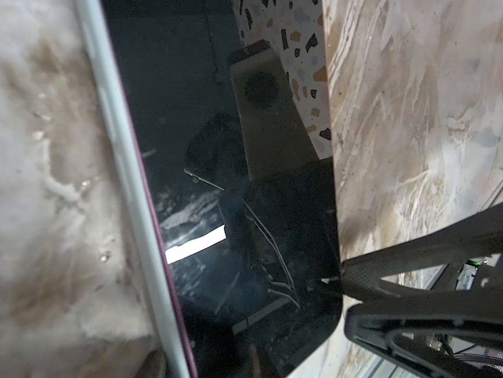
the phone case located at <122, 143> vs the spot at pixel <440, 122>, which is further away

the spot at pixel <440, 122>

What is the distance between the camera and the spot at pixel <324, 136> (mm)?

122 mm

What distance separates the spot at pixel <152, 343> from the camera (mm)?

90 mm

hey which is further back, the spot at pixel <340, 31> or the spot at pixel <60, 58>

the spot at pixel <340, 31>

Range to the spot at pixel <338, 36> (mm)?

139 mm

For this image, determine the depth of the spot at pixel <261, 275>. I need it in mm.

107 mm

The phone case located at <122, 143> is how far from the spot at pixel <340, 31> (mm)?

109 mm

